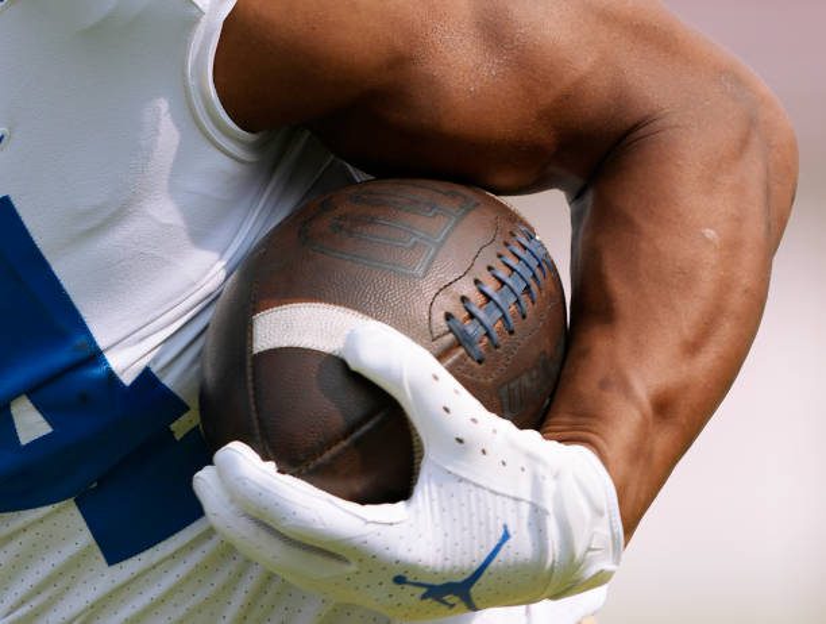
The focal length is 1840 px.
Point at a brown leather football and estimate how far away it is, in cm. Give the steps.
Pixel: (390, 282)
Endpoints: (201, 412), (544, 247)
Size in the image = √((544 - 201)² + (412 - 247)²) = 381 px
True size ≈ 19.9 cm
Distance from the camera = focal length · true size / size in the image = 1840 · 19.9 / 381 = 96.1 cm
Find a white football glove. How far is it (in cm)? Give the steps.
Pixel: (450, 512)
Endpoints: (199, 496), (620, 520)
Size in the image = √((620 - 199)² + (520 - 496)²) = 422 px
True size ≈ 21.2 cm
Distance from the camera = focal length · true size / size in the image = 1840 · 21.2 / 422 = 92.4 cm
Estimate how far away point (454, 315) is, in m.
0.961
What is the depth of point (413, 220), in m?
0.986
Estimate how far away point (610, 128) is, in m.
1.056
